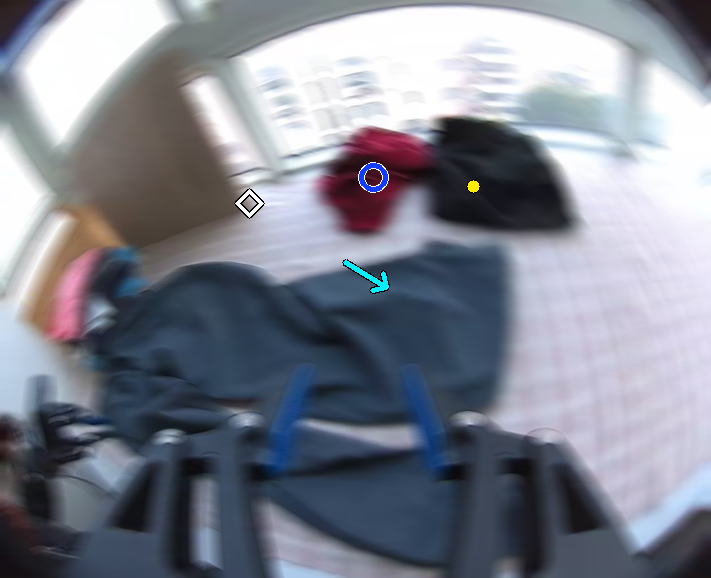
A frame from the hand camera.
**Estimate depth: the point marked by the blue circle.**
approximately 40.6 centimeters

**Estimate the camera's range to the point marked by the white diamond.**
approximately 53.3 centimeters

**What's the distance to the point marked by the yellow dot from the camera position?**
approximately 34.2 centimeters

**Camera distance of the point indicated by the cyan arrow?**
approximately 32.0 centimeters

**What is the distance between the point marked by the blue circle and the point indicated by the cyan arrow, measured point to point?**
approximately 19.8 centimeters

